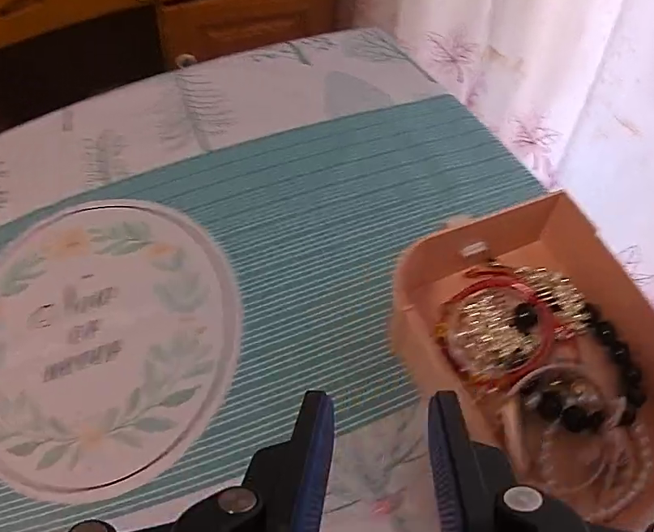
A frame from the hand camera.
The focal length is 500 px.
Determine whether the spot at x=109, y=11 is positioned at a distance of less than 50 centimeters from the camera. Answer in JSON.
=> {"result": false}
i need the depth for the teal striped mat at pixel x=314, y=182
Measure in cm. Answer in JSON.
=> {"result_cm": 34.9}
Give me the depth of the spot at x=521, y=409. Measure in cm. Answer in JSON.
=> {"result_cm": 23.9}
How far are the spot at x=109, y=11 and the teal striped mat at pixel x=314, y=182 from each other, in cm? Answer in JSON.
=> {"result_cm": 68.8}
